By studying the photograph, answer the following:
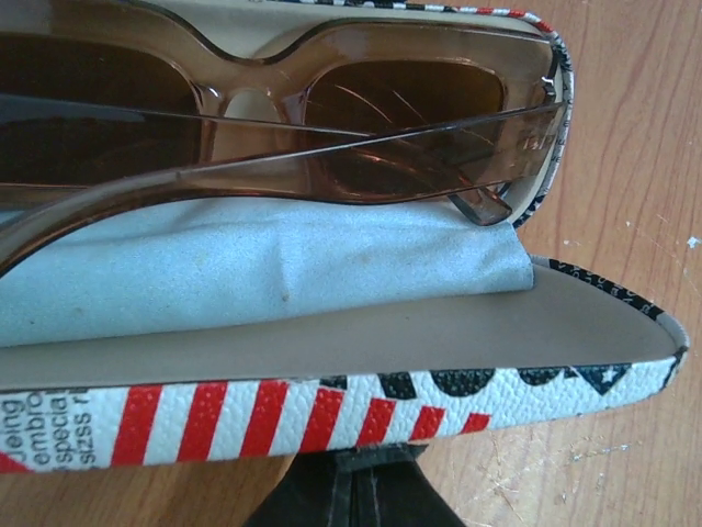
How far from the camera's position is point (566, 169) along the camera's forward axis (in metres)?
0.152

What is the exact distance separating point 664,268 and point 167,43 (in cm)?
17.0

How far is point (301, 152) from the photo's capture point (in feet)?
0.334

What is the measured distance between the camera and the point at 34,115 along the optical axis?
0.087 m

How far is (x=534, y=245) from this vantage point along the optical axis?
0.141 meters

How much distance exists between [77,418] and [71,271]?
1.87 inches

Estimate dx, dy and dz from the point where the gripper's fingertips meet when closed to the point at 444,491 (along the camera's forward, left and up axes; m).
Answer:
(0.021, -0.025, -0.027)

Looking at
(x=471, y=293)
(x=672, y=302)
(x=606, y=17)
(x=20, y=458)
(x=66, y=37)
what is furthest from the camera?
(x=606, y=17)

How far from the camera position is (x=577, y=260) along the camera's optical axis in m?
0.144

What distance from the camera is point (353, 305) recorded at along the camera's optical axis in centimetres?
10.4

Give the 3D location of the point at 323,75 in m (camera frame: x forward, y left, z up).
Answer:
(0.096, 0.005, 0.042)

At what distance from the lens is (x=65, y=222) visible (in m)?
0.089

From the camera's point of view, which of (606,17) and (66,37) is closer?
(66,37)

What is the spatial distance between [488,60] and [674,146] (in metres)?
0.117

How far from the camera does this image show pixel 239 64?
3.62 inches

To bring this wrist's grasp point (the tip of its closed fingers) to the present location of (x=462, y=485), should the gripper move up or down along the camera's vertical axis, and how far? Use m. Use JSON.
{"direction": "down", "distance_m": 0.026}

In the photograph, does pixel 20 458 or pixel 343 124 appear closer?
pixel 20 458

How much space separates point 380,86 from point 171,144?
49 mm

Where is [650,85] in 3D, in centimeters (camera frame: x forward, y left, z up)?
(17.2, -12.3, 7.3)

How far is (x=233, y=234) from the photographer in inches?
3.86

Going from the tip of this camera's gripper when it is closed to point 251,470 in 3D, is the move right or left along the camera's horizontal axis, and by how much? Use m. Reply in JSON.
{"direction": "left", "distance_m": 0.025}

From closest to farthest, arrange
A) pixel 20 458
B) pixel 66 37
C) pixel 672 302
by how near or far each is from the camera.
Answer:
pixel 20 458 < pixel 66 37 < pixel 672 302

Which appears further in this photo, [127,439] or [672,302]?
[672,302]

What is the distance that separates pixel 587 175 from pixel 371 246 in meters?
0.096

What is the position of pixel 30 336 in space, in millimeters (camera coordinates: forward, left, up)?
(84, 63, -14)

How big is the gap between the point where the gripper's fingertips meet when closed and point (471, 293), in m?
0.044

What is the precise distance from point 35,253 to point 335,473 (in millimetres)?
74
